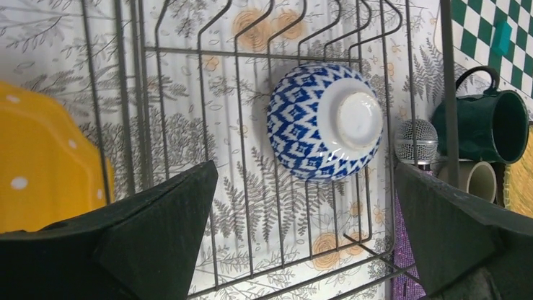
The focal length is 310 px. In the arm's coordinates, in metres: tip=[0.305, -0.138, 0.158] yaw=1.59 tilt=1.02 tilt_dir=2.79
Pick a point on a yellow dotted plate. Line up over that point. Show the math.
Yellow dotted plate: at (52, 181)
Where the gripper would land: (217, 157)
Error right in the picture: about -0.115 m
Error up in the picture: about -0.015 m
Picture right, in the arm's axes = (cos(yaw), sin(yaw)) = (cos(1.59), sin(1.59)) = (-0.019, 1.000)
Picture up, in the arm's axes = (-sin(yaw), cos(yaw)) = (-1.000, -0.019)
Move = error right * picture right + error up * picture up = -0.115 * (-0.019, 1.000) + (-0.015) * (-1.000, -0.019) = (0.017, -0.115) m
New position = tip + move = (0.305, -0.138) + (0.017, -0.115) = (0.322, -0.253) m
Length of the move = sqrt(0.017^2 + (-0.115)^2) = 0.116 m
Lined up already (within 0.02 m)? 0.116 >= 0.02, so no
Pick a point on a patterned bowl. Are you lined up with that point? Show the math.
Patterned bowl: at (324, 112)
Where the gripper would land: (217, 157)
Error right in the picture: about 0.063 m
Error up in the picture: about 0.038 m
Picture right, in the arm's axes = (cos(yaw), sin(yaw)) = (cos(1.59), sin(1.59)) = (-0.019, 1.000)
Picture up, in the arm's axes = (-sin(yaw), cos(yaw)) = (-1.000, -0.019)
Move = error right * picture right + error up * picture up = 0.063 * (-0.019, 1.000) + 0.038 * (-1.000, -0.019) = (-0.039, 0.062) m
New position = tip + move = (0.305, -0.138) + (-0.039, 0.062) = (0.266, -0.076) m
Length of the move = sqrt((-0.039)^2 + 0.062^2) = 0.073 m
Lined up (within 0.02 m)? 0.073 >= 0.02, so no
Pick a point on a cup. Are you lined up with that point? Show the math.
Cup: at (477, 173)
Where the gripper would land: (217, 157)
Error right in the picture: about 0.338 m
Error up in the picture: about -0.025 m
Picture right, in the arm's axes = (cos(yaw), sin(yaw)) = (cos(1.59), sin(1.59)) = (-0.019, 1.000)
Picture up, in the arm's axes = (-sin(yaw), cos(yaw)) = (-1.000, -0.019)
Move = error right * picture right + error up * picture up = 0.338 * (-0.019, 1.000) + (-0.025) * (-1.000, -0.019) = (0.019, 0.338) m
New position = tip + move = (0.305, -0.138) + (0.019, 0.338) = (0.324, 0.200) m
Length of the move = sqrt(0.019^2 + 0.338^2) = 0.339 m
Lined up (within 0.02 m)? 0.339 >= 0.02, so no
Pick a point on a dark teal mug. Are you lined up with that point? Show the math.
Dark teal mug: at (491, 112)
Where the gripper would land: (217, 157)
Error right in the picture: about 0.283 m
Error up in the picture: about 0.050 m
Picture right, in the arm's axes = (cos(yaw), sin(yaw)) = (cos(1.59), sin(1.59)) = (-0.019, 1.000)
Picture up, in the arm's axes = (-sin(yaw), cos(yaw)) = (-1.000, -0.019)
Move = error right * picture right + error up * picture up = 0.283 * (-0.019, 1.000) + 0.050 * (-1.000, -0.019) = (-0.055, 0.282) m
New position = tip + move = (0.305, -0.138) + (-0.055, 0.282) = (0.250, 0.144) m
Length of the move = sqrt((-0.055)^2 + 0.282^2) = 0.287 m
Lined up (within 0.02 m)? 0.287 >= 0.02, so no
